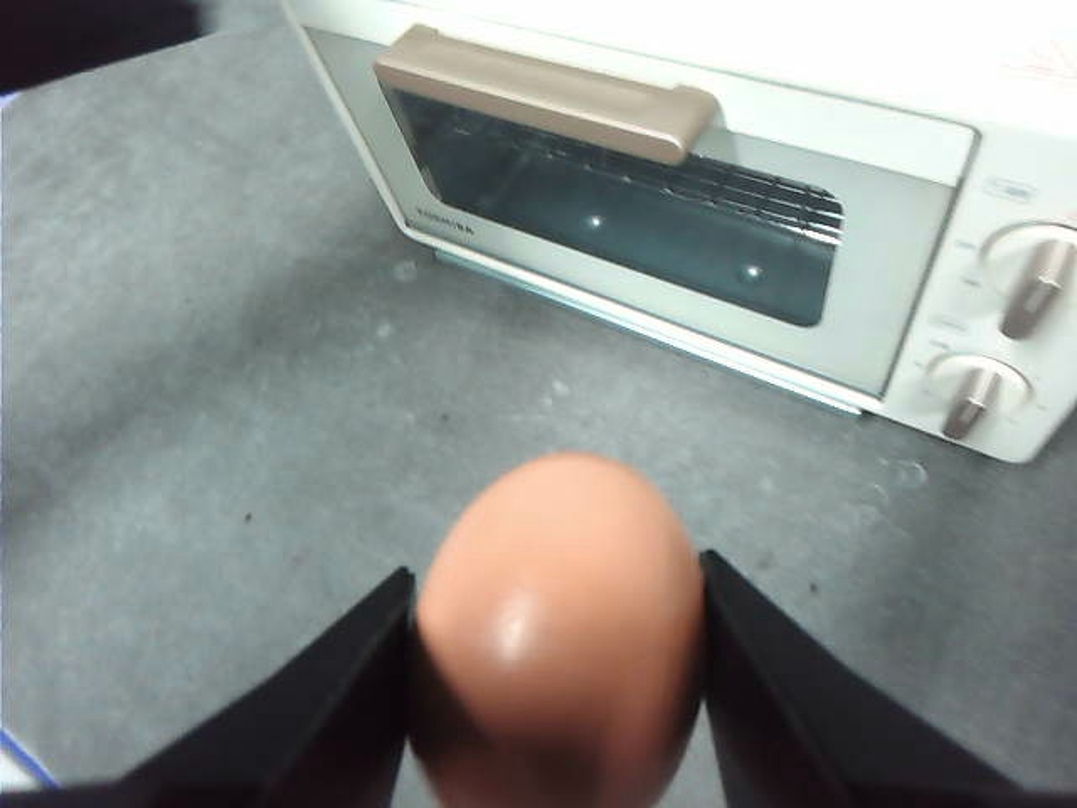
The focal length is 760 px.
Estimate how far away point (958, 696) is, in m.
0.322
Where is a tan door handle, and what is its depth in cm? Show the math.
Pixel: (626, 116)
Edges: (537, 127), (551, 63)
Apparent size = √((551 - 537)² + (127 - 63)²) = 66 px
True size ≈ 2.4 cm
Depth = focal length · true size / apparent size = 760 · 2.4 / 66 = 27.6 cm
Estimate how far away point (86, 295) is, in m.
0.541
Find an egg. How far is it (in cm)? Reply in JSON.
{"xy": [559, 657], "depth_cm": 8.8}
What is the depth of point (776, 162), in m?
0.269
